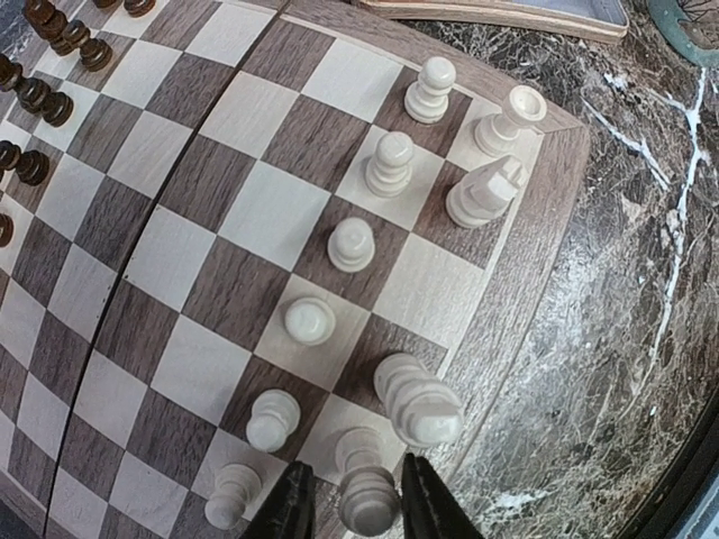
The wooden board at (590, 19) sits 9.5 in from the gripper's fingertips.
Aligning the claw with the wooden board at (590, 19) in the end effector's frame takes 5.2 in to the right and 6.0 in up.
